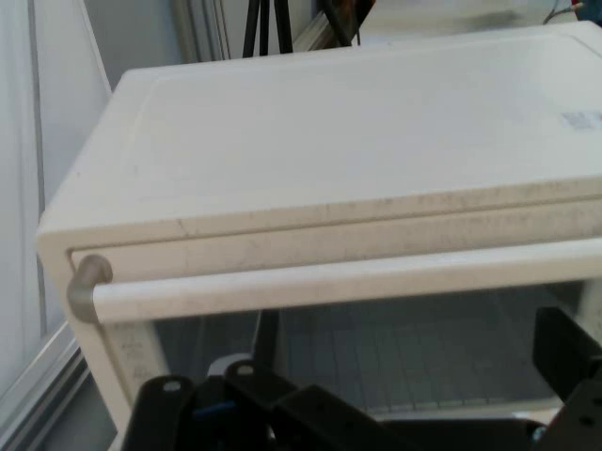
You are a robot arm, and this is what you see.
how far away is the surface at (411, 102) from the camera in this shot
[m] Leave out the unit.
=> 0.49
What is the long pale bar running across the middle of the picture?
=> It is the handle on the front of the white appliance.
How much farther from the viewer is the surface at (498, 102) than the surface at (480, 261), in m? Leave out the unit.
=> 0.13
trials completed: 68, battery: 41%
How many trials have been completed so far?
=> 68 trials have been completed.
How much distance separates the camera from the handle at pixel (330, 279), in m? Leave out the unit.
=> 0.34
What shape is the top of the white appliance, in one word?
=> Rectangular
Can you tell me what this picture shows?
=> A robot gripper is in front of a white, box-shaped appliance with a long bar handle and a dark see-through front.
